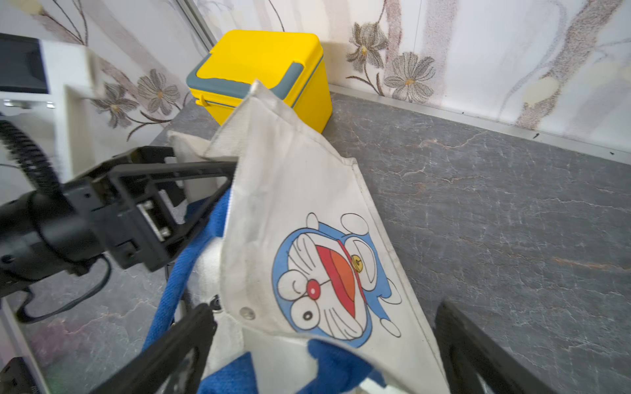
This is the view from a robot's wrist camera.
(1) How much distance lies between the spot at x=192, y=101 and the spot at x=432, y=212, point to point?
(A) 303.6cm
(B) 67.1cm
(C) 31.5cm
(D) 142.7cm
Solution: (B)
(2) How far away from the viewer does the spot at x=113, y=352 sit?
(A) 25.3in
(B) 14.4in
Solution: (B)
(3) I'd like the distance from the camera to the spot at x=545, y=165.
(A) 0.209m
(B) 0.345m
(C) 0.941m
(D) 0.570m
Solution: (B)
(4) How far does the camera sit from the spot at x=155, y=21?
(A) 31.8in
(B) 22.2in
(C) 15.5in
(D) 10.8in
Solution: (B)
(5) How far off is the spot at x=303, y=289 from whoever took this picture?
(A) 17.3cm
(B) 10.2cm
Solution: (A)
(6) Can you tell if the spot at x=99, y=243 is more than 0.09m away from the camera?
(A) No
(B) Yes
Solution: (B)
